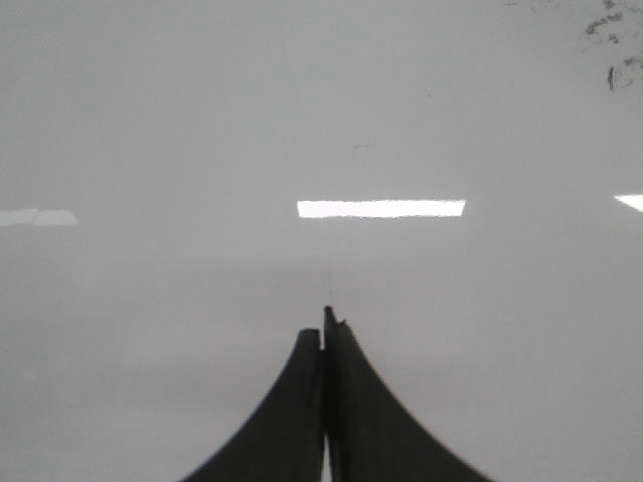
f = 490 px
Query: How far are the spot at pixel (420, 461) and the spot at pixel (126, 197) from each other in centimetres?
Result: 29.0 cm
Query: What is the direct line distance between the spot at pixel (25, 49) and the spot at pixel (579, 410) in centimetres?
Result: 41.3 cm
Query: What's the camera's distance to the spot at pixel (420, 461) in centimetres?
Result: 6.5 cm
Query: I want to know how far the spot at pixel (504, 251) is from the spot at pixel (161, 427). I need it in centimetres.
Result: 23.6 cm
